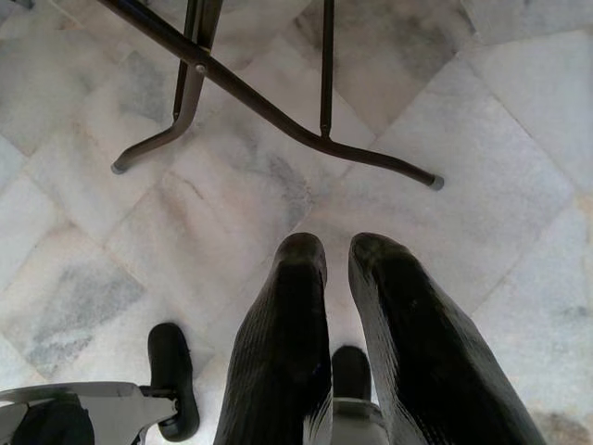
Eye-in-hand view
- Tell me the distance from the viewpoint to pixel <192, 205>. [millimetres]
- 727 millimetres
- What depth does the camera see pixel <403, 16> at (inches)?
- 30.3 inches
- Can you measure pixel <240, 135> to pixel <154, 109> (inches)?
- 8.0 inches
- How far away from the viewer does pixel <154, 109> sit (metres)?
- 0.789 metres
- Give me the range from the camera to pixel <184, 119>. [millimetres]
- 540 millimetres
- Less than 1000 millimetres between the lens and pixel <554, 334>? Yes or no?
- yes
